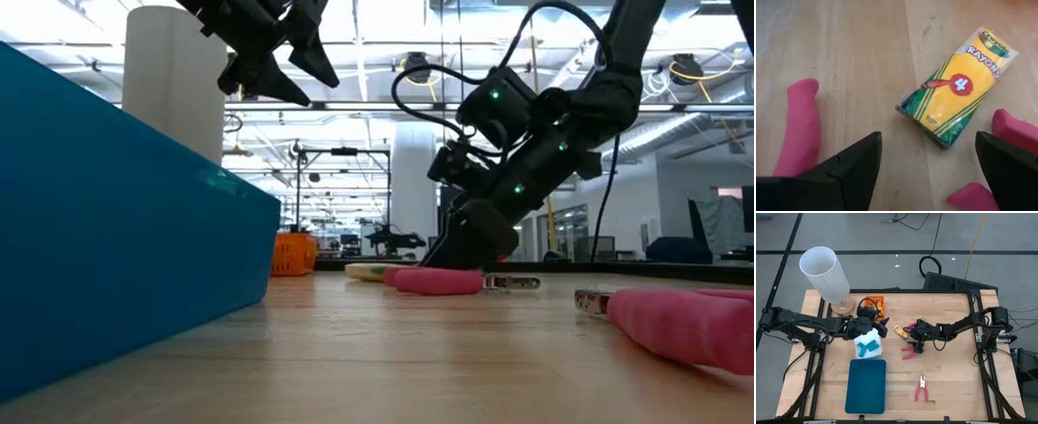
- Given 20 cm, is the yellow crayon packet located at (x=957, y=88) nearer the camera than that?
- yes
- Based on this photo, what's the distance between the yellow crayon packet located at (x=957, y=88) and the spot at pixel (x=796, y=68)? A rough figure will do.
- 11 cm
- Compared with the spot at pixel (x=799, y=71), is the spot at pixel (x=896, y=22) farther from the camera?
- yes
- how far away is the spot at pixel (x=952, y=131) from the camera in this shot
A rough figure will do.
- 10 cm
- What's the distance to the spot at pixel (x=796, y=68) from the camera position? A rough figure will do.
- 14 cm
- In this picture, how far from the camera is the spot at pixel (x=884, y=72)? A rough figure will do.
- 14 cm
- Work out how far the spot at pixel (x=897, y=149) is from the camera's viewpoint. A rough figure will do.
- 11 cm
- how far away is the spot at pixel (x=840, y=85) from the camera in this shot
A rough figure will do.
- 13 cm
